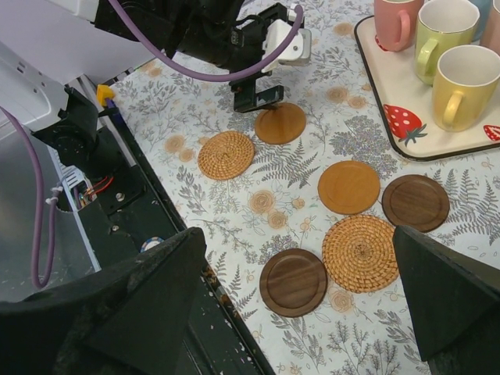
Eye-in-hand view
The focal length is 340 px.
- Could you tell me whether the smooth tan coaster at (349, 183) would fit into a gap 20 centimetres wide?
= yep
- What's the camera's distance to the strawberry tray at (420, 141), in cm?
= 51.6
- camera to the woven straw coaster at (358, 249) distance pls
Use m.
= 0.449
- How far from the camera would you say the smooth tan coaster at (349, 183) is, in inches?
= 19.7
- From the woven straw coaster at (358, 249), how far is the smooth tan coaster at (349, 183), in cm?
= 10.4
